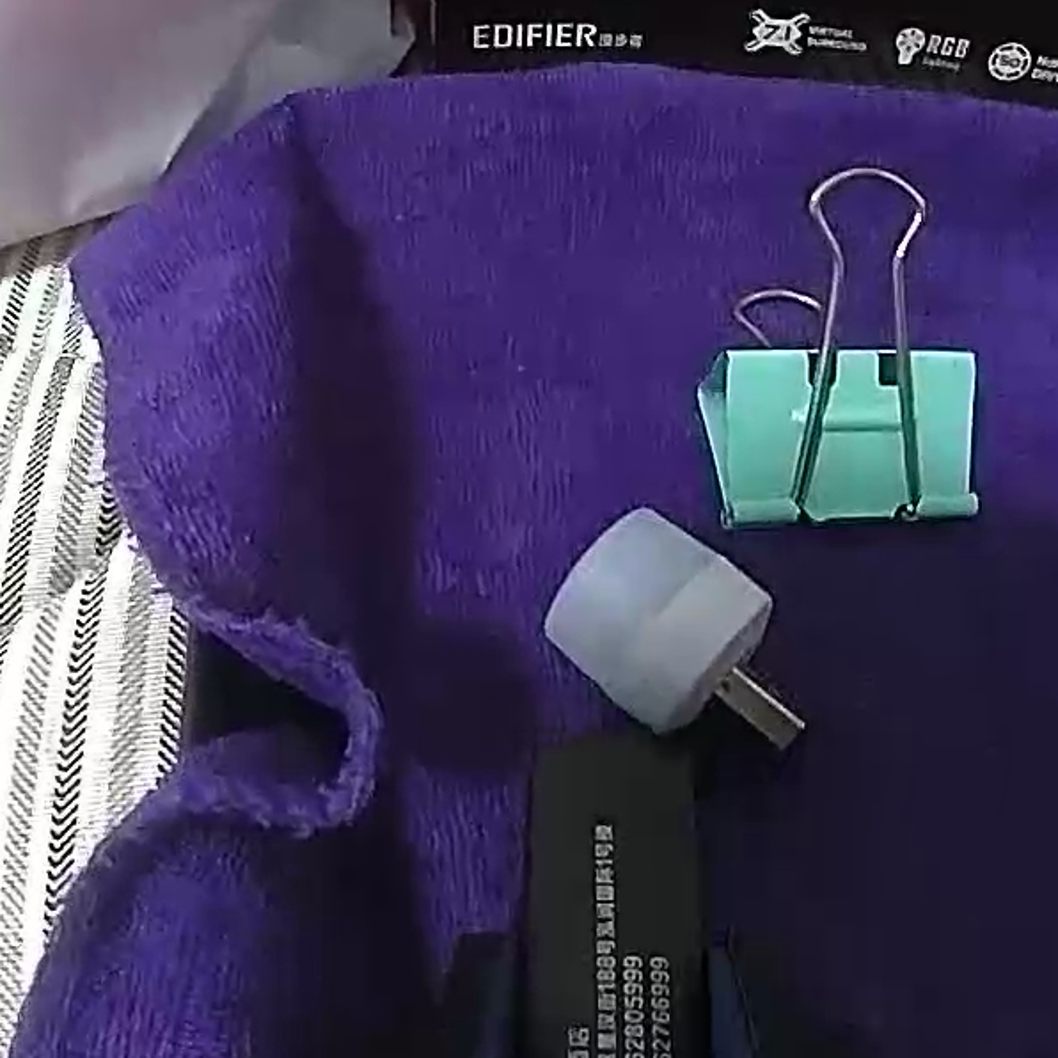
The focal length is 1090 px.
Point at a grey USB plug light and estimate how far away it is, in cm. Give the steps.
Location: (655, 632)
Edges: (581, 558), (798, 736)
Size in pixels = sqrt((798 - 581)**2 + (736 - 558)**2) = 281 px
Physical size ~ 3.6 cm
Depth = focal length * physical size / size in pixels = 1090 * 3.6 / 281 = 14.0 cm
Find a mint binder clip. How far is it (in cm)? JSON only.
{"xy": [842, 437], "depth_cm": 15.8}
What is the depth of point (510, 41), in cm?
21.6
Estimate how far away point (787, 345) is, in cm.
18.2
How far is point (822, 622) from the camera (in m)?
0.15
